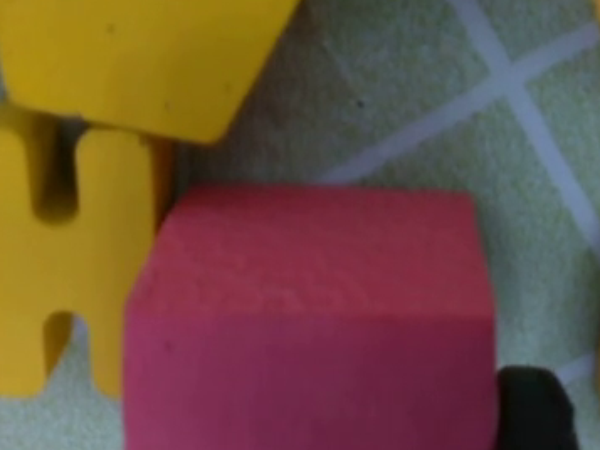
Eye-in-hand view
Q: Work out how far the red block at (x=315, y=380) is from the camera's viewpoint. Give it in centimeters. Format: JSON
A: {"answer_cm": 9.2}
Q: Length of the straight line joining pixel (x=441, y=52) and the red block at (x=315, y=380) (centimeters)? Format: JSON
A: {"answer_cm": 4.4}
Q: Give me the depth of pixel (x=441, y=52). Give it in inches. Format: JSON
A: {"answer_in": 4.5}
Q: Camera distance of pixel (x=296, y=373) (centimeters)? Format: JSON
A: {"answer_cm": 9.2}
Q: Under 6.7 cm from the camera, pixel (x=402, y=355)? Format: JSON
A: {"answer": false}
